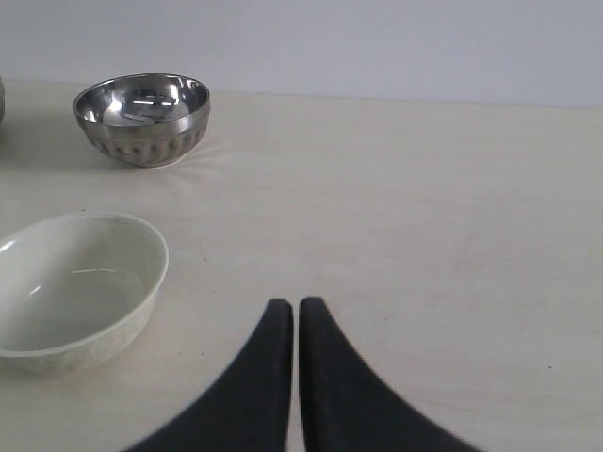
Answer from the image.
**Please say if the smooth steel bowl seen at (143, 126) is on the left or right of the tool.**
left

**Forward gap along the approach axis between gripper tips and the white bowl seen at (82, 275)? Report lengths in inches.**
roughly 8.9 inches

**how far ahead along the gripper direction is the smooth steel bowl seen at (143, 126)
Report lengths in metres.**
roughly 0.350 metres

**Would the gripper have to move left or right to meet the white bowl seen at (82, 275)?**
left

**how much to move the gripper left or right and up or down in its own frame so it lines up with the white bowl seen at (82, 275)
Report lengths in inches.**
left 6.6 inches, down 4.2 inches

